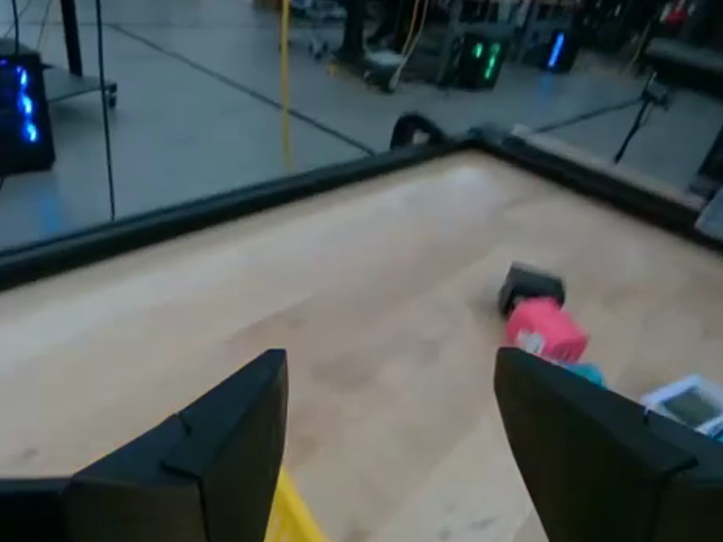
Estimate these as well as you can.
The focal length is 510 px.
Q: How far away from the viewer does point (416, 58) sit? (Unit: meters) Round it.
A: approx. 4.5 meters
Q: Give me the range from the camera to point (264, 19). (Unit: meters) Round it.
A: approx. 5.4 meters
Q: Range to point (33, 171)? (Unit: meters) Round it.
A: approx. 2.1 meters
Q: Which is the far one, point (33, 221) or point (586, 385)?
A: point (33, 221)
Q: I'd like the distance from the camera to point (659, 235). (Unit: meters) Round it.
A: approx. 0.6 meters
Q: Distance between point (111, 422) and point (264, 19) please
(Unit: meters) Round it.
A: approx. 5.9 meters
